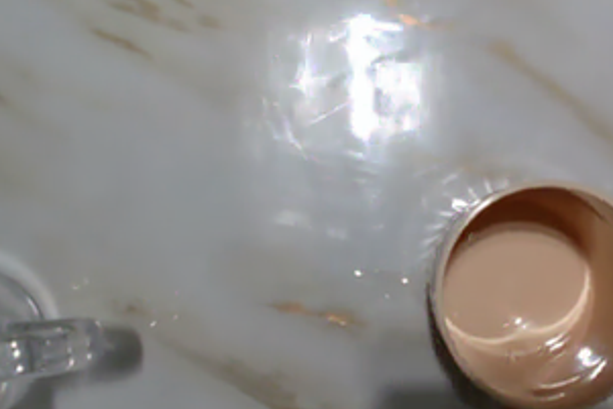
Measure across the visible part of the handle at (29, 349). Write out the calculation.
Actual span ≈ 2.3 cm
Edges: (25, 323), (35, 377)
Span in the image = √((35 − 25)² + (377 − 323)²) = 55 px
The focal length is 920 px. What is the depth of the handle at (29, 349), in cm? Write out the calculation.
Depth = focal length × actual span ÷ span in the image = 920 × 2.3 ÷ 55 = 38.5 cm
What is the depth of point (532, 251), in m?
0.424
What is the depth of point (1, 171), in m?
0.430
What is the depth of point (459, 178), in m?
0.431
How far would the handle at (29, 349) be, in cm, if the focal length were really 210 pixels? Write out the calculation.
Depth = focal length × actual span ÷ span in the image = 210 × 2.3 ÷ 55 = 8.8 cm
